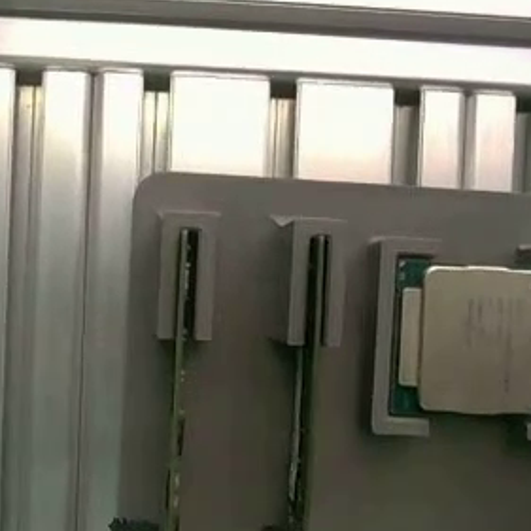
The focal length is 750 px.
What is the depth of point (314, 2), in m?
0.234
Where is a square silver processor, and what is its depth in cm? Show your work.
Location: (486, 314)
Edges: (481, 414), (487, 267)
Apparent span = sqrt((487 - 481)^2 + (414 - 267)^2) = 147 px
True span: about 4.3 cm
Depth = focal length * true span / apparent span = 750 * 4.3 / 147 = 21.9 cm
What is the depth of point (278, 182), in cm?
23.0
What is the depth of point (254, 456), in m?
0.229
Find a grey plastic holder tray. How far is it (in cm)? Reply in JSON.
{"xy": [460, 511], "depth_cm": 23.2}
